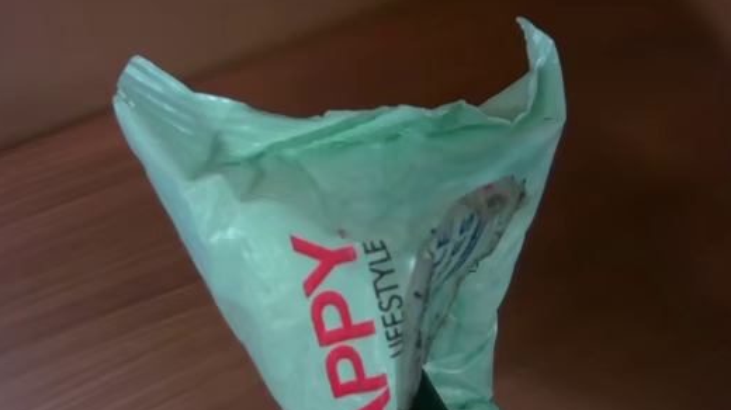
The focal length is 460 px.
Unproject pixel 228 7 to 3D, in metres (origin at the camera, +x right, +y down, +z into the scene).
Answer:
(-0.086, -0.123, 0.289)

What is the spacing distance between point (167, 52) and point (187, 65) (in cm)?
1.4

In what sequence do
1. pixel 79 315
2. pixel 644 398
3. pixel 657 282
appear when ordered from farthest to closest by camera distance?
pixel 657 282
pixel 644 398
pixel 79 315

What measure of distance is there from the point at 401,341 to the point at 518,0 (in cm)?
37.0

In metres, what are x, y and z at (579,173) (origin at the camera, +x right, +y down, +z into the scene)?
(0.151, -0.022, 0.319)

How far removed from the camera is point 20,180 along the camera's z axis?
0.259 metres

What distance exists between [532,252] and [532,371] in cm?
7.4

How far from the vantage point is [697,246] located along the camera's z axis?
1.025 feet

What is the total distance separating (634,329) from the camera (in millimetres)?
283

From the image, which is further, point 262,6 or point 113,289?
point 262,6

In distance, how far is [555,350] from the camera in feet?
0.888

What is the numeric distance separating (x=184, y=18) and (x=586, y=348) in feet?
1.036

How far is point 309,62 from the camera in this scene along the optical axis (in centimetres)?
31.6

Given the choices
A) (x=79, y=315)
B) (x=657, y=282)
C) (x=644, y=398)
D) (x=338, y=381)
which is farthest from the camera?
(x=657, y=282)

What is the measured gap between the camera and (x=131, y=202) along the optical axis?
0.264 meters

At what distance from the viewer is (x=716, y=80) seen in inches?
14.56

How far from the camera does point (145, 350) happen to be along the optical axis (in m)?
0.238

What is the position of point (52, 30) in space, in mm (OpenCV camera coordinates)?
(-166, -93, 244)

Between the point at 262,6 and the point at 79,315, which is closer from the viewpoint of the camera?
the point at 79,315

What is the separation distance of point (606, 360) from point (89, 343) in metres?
0.295

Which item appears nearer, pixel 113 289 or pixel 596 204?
pixel 113 289

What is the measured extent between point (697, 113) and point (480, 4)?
0.628 feet

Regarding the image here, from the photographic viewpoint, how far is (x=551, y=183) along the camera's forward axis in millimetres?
313
